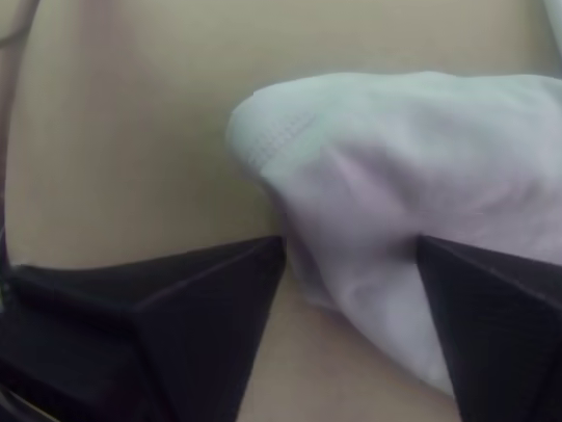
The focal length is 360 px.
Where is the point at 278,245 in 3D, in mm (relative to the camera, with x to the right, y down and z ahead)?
(-1, 11, 111)

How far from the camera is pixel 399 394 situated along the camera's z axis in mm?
137

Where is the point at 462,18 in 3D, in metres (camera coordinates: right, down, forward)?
(0.076, -0.082, 0.122)

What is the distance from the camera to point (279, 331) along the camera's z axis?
0.136 m

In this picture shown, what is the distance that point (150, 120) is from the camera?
0.131 meters

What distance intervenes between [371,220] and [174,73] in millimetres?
93

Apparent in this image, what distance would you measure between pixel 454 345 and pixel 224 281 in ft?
0.192

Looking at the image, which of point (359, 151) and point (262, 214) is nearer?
point (359, 151)

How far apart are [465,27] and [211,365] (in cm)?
15.4

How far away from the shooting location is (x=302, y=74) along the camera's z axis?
12.7 centimetres

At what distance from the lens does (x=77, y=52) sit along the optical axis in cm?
13.0

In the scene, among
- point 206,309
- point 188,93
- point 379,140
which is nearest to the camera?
point 206,309

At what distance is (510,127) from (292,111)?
70 mm

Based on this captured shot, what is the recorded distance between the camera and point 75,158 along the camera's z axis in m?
0.134

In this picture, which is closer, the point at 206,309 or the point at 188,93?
the point at 206,309

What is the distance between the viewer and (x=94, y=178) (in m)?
0.134

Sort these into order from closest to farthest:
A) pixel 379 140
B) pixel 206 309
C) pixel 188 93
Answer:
pixel 206 309 → pixel 379 140 → pixel 188 93

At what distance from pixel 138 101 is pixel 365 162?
9.3 centimetres

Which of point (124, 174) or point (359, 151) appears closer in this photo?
point (359, 151)

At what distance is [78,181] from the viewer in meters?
0.135

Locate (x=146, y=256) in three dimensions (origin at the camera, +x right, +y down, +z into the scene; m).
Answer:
(-0.054, 0.019, 0.136)

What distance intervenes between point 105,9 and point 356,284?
0.153m

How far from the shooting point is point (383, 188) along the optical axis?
99 mm
